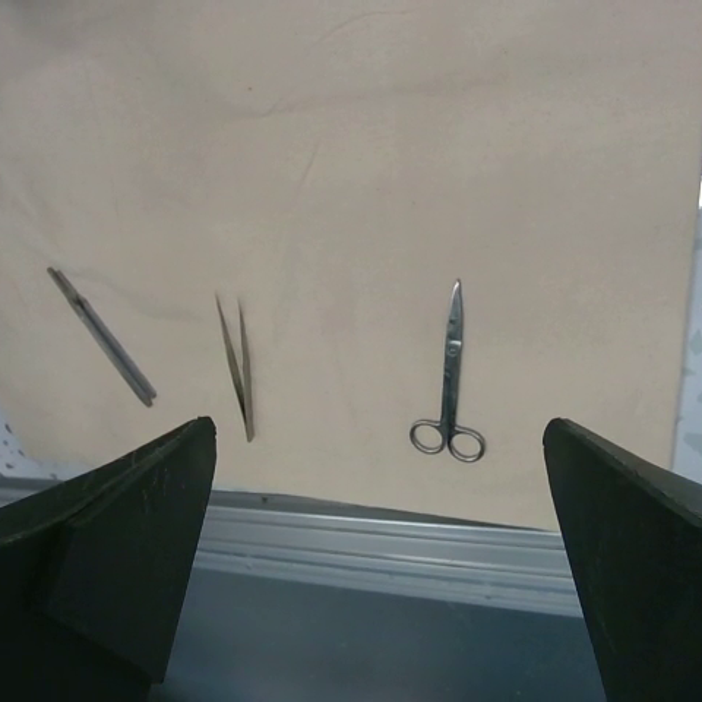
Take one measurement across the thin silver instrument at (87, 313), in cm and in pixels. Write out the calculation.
Physical span ≈ 13.1 cm
Edge pixels: (52, 267), (152, 401)
Span in the image = √((152 - 52)² + (401 - 267)²) = 167 px
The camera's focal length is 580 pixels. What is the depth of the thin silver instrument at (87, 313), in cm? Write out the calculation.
Distance = focal length × physical span / span in the image = 580 × 13.1 / 167 = 45.5 cm
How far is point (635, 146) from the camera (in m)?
0.27
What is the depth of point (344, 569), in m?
0.52
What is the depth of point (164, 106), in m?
0.34
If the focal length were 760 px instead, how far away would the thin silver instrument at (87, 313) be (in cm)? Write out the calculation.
Distance = focal length × physical span / span in the image = 760 × 13.1 / 167 = 59.6 cm
